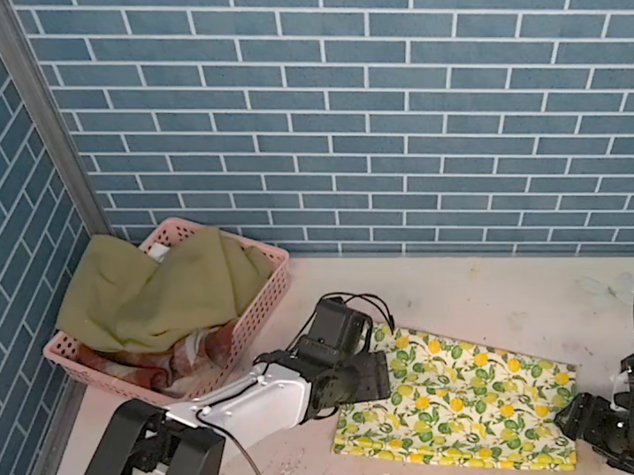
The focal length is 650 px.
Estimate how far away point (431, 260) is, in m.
1.25
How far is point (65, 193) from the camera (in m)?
1.12
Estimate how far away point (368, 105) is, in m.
1.04
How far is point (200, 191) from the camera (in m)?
1.16
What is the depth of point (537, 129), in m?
1.07
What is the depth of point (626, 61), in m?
0.98
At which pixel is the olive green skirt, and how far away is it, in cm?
(116, 295), 108.8 cm
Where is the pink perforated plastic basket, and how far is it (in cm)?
(58, 350), 102.0 cm
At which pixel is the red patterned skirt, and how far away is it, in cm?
(203, 352), 94.1 cm
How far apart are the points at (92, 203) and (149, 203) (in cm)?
9.5
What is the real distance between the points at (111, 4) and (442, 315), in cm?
68.9
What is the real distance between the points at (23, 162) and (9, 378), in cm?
32.8
